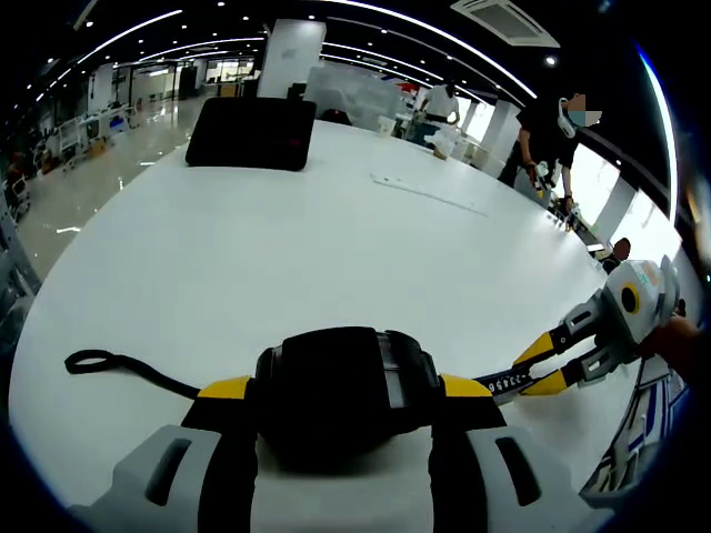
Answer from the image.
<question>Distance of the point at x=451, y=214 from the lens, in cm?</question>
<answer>42.5 centimeters.</answer>
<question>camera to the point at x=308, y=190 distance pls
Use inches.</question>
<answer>13.5 inches.</answer>
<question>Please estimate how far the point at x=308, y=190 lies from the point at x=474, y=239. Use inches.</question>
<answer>11.8 inches.</answer>
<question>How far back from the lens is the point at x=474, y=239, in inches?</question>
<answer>14.9 inches.</answer>
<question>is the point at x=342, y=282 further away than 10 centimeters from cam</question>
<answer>Yes.</answer>
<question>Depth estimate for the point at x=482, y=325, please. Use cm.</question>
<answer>22.9 centimeters.</answer>
